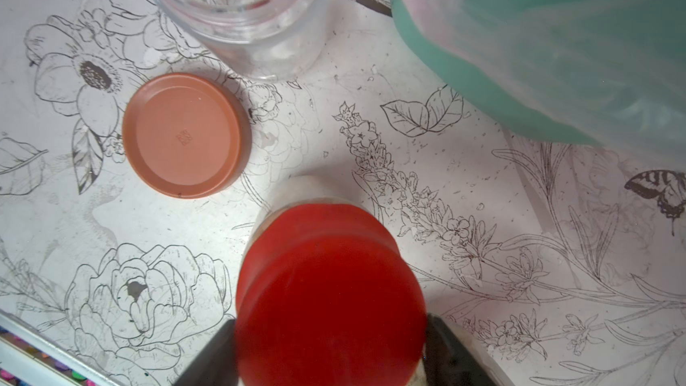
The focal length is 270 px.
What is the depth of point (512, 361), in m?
0.245
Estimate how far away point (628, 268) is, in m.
0.240
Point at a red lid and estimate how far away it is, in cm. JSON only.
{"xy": [329, 337], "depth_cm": 8.5}
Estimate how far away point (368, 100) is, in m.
0.210
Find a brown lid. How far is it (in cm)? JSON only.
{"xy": [186, 127], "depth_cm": 18.8}
